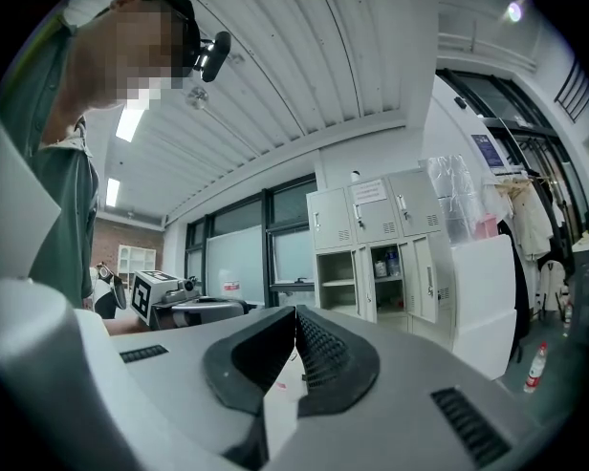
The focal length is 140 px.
For my depth test, please say which of the surface at (360, 148) and the surface at (320, 208) is the farther object. surface at (360, 148)
What is the depth value of the surface at (334, 147) (m)? 1.5
If I'm looking through this camera, how far away is the surface at (268, 144) (m)? 1.7
